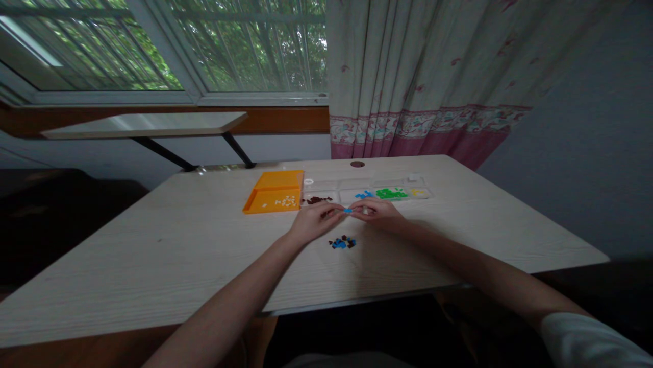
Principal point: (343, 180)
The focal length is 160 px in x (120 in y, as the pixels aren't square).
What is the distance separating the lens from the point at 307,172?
520mm

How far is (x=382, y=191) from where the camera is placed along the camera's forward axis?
0.440 m

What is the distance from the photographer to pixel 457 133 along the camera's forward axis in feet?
2.700

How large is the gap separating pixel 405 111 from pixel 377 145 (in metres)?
0.217

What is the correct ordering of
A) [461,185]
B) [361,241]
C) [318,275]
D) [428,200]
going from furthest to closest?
1. [461,185]
2. [428,200]
3. [361,241]
4. [318,275]

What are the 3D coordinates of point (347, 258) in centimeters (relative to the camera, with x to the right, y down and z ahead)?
(0.8, 18.8, 28.6)

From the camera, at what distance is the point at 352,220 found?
1.157ft

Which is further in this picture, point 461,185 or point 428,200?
point 461,185

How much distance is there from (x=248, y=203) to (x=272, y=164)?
0.835ft

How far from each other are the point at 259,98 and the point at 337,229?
0.779m

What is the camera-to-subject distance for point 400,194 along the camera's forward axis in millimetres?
432

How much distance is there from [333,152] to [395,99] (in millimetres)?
382

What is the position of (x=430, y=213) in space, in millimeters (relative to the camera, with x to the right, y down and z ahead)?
(212, 106, 381)

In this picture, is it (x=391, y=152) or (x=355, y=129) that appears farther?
(x=391, y=152)

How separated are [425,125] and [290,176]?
26.11 inches

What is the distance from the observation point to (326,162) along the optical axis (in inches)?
23.42

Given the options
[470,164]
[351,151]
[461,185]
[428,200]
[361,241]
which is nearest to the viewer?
[361,241]

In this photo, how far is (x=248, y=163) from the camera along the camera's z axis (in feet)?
1.782

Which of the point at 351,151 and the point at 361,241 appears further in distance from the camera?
the point at 351,151

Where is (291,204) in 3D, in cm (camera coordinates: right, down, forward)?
(-13.2, 8.0, 40.0)

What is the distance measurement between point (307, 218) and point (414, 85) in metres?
0.737

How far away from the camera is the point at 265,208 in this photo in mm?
385

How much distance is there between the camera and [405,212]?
0.382m
